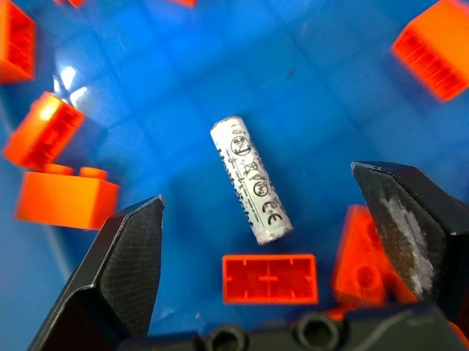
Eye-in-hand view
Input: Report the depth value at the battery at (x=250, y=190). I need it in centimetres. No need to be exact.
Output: Approx. 11 centimetres
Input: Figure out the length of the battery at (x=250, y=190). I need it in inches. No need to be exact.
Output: Approx. 2 inches
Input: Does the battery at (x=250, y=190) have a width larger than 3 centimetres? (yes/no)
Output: No
